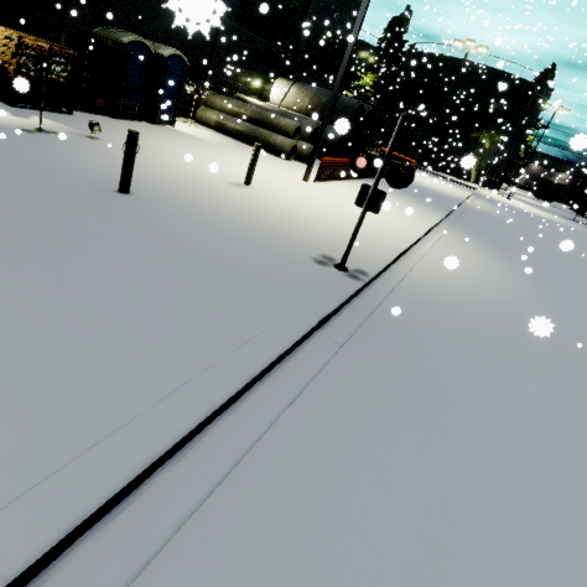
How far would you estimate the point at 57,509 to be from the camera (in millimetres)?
2359

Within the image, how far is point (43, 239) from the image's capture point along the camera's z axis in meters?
4.89

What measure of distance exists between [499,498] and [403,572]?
156 cm

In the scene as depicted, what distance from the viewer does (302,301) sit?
18.9 feet

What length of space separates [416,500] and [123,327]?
3186 millimetres

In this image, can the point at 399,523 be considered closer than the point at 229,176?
Yes

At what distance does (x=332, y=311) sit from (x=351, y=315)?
22.0 inches

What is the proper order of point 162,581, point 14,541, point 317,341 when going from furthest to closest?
1. point 317,341
2. point 162,581
3. point 14,541

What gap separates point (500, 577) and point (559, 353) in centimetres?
602

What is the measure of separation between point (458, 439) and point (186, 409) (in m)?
3.15

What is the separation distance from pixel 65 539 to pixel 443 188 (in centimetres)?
3119

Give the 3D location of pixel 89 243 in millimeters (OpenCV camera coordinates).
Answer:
(-2747, -690, 5186)

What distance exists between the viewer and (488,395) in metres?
5.78

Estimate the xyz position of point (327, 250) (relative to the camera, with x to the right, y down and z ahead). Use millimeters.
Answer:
(694, -916, 8192)

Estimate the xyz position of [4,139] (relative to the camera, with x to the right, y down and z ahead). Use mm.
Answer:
(-6369, -3408, 8215)

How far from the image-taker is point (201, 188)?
918 centimetres

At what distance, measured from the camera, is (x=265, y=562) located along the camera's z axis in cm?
284

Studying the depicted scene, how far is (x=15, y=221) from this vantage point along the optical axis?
199 inches

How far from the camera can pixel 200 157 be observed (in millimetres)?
12867

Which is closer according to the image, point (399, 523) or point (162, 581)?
point (162, 581)

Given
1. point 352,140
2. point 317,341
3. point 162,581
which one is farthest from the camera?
point 352,140

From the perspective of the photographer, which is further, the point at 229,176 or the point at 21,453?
the point at 229,176

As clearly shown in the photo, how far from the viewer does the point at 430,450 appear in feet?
14.3
